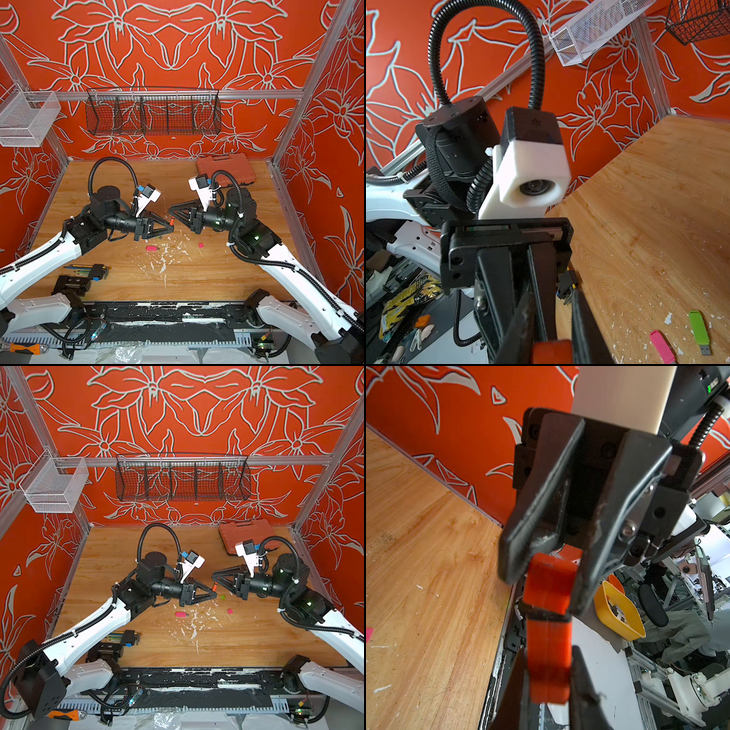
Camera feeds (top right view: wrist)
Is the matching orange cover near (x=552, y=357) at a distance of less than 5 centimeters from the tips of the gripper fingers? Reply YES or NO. YES
